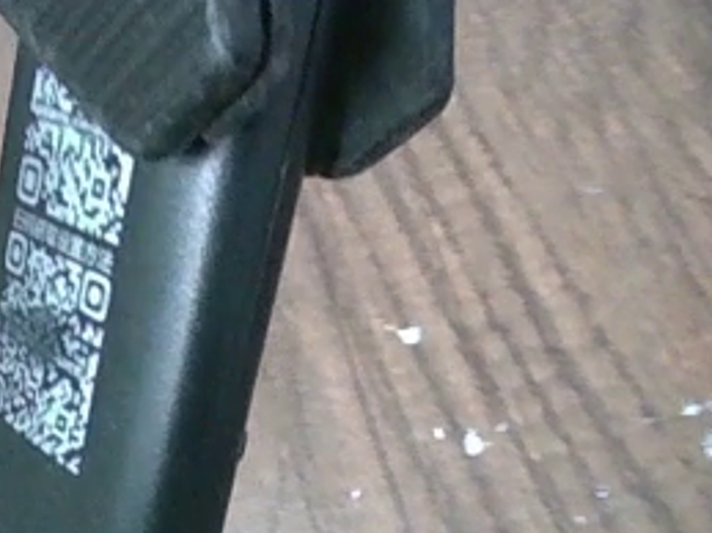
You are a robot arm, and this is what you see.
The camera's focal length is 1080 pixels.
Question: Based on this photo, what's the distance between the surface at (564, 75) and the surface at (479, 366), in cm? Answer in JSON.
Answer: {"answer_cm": 8.3}

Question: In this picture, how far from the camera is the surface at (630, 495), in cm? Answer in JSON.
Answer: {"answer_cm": 24.5}

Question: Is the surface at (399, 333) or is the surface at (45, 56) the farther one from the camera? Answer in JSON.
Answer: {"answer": "surface at (399, 333)"}

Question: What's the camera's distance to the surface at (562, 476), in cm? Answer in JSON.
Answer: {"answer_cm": 25.1}

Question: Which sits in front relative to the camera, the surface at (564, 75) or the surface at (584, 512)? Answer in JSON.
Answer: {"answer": "surface at (584, 512)"}

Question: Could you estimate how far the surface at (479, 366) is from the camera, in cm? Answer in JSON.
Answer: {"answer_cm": 26.7}

